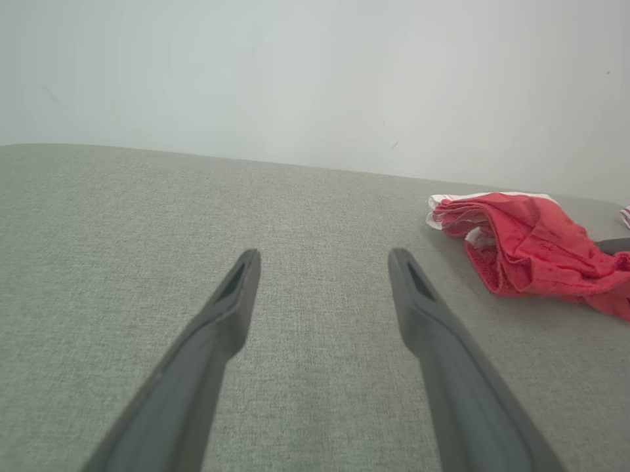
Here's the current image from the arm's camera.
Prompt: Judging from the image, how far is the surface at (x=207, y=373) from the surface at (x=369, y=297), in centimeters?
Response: 17.7cm.

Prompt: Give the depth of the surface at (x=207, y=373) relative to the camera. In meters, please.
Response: 0.066m.

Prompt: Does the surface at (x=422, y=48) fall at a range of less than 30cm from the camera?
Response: No.

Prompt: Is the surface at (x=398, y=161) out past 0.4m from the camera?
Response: Yes.

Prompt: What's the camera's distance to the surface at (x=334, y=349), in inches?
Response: 7.7in.

